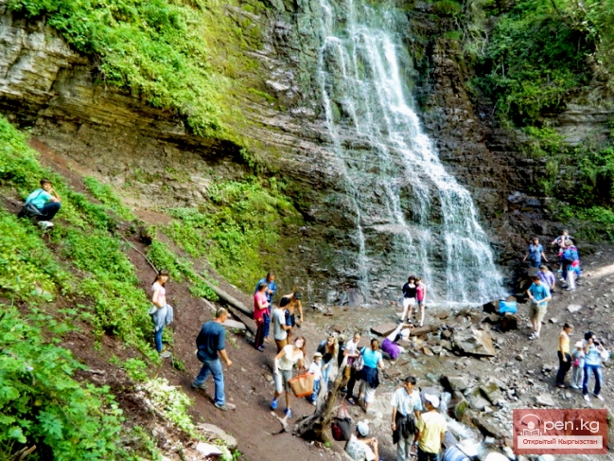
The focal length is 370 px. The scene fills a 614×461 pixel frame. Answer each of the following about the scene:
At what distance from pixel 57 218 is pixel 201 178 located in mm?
6183

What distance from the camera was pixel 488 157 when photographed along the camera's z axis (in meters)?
18.7

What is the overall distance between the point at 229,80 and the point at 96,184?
7.58m

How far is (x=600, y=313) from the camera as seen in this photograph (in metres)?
11.5

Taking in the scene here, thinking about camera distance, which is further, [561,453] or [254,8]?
[254,8]

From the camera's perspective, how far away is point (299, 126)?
17.0 metres

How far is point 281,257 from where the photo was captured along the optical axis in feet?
47.6

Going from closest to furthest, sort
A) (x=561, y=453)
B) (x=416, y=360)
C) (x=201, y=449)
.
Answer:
(x=201, y=449) → (x=561, y=453) → (x=416, y=360)

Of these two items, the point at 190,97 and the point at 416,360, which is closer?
the point at 416,360

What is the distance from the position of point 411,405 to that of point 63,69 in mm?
12485

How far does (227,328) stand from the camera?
30.3ft

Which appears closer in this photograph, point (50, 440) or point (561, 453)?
point (50, 440)

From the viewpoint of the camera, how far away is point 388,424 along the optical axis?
846cm

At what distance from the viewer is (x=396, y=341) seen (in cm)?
1173

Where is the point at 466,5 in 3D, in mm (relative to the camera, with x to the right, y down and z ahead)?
(10217, -14385, 23746)

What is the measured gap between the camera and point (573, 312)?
11885 mm

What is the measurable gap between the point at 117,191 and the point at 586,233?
730 inches

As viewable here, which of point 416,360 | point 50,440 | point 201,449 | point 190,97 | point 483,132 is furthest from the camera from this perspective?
point 483,132

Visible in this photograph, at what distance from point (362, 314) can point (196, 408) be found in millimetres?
8875

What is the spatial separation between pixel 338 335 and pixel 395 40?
19.1 m

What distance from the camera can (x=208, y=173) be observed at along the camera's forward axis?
1388cm

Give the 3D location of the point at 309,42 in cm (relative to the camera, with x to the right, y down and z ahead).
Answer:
(15, -1003, 1980)

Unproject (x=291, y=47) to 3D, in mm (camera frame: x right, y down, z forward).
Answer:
(-773, -9346, 19015)
